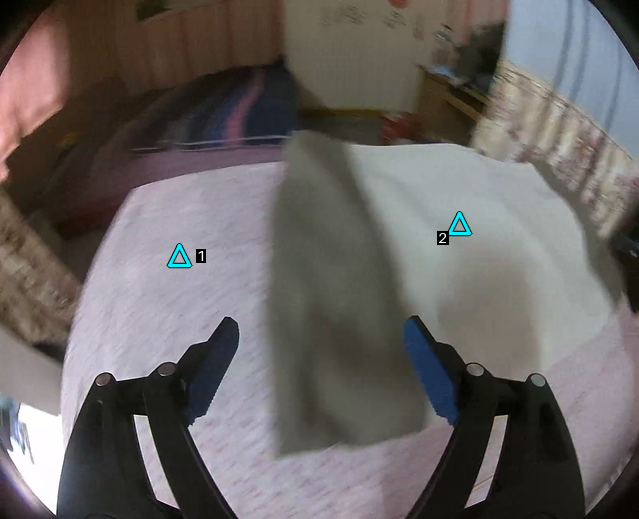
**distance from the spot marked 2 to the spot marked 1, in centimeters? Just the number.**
32.6

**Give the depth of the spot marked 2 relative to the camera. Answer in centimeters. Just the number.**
23.8

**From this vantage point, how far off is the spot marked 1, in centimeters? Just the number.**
26.3

